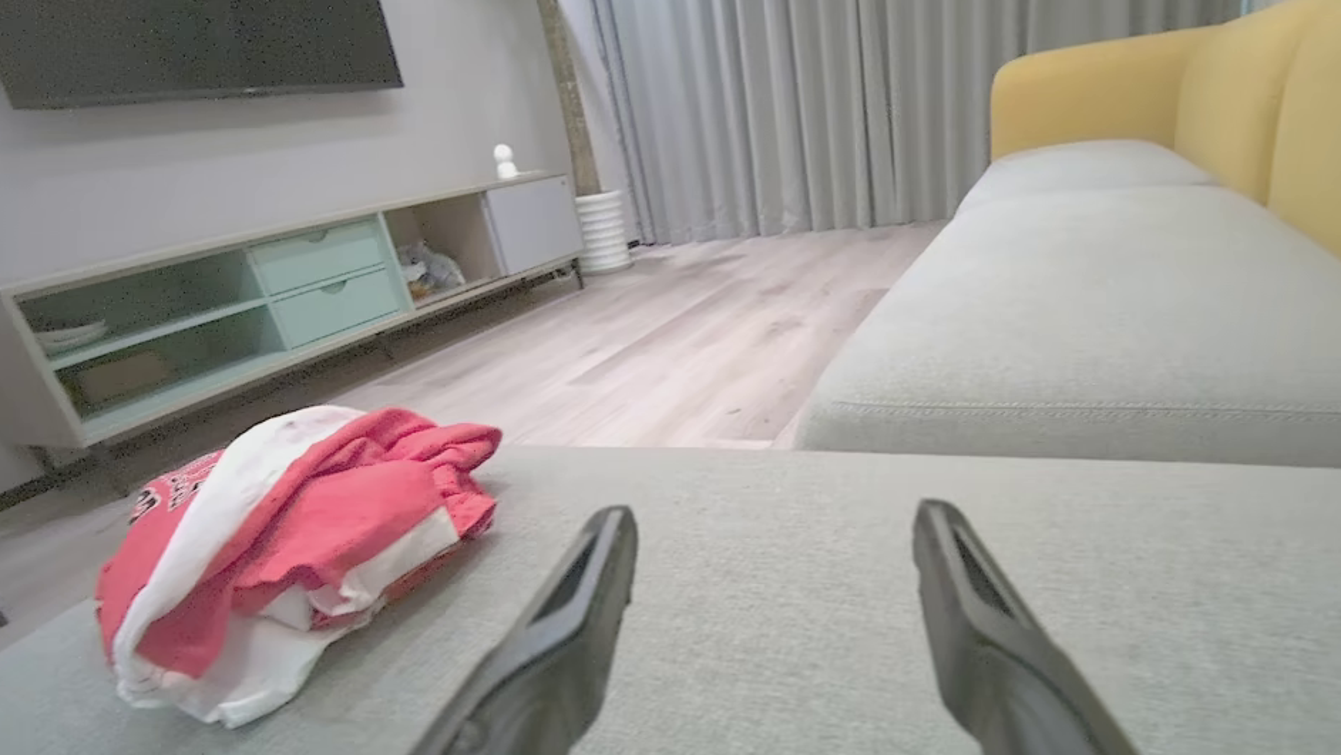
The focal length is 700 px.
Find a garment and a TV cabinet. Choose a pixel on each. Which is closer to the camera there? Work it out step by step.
Garment: at (279, 542), depth ≈ 31.1 cm
TV cabinet: at (252, 315), depth ≈ 194.0 cm
Comparison: 31.1 < 194.0
Closer to the camera: garment
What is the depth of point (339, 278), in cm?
207.3
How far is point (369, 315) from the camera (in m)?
2.172
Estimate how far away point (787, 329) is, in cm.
208.8
